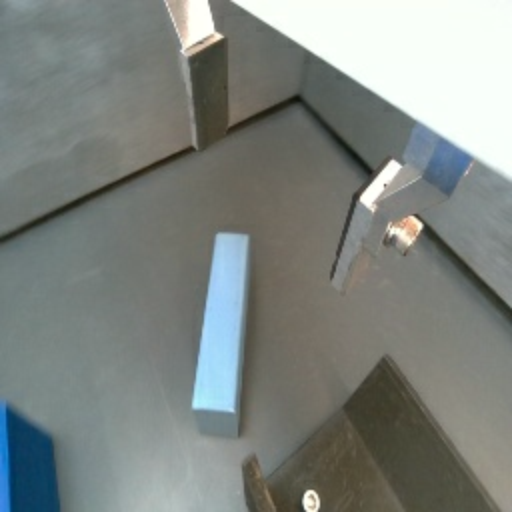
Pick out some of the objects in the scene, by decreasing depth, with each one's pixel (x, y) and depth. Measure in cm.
light blue rectangular block: [219, 377], 18.4 cm
blue block: [439, 161], 9.0 cm

